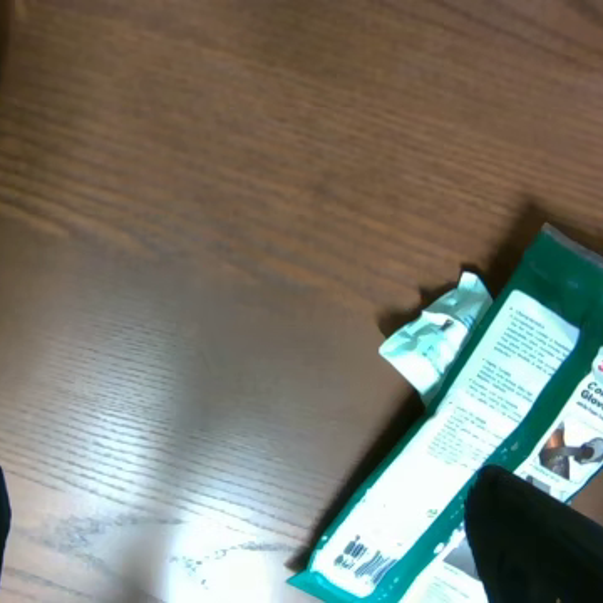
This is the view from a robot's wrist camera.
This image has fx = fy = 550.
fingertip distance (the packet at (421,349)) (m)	0.290
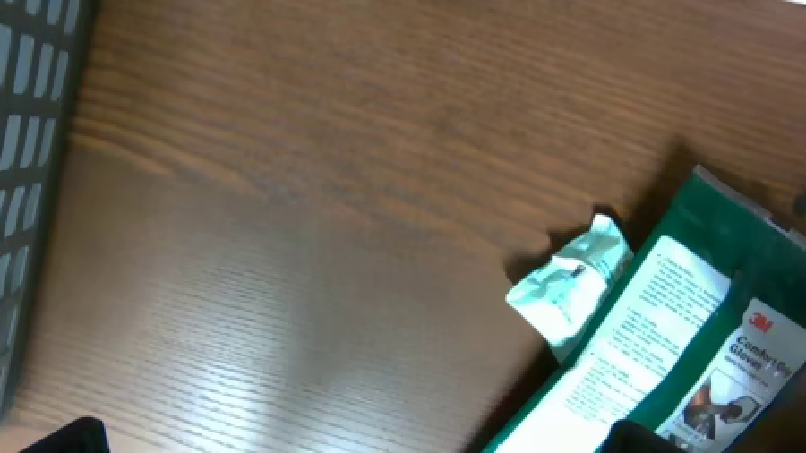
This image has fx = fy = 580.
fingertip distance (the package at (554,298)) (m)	0.290
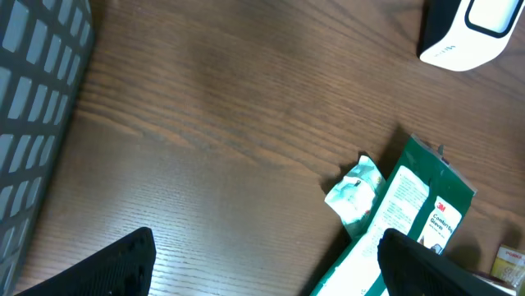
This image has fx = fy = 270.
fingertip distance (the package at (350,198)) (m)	0.251
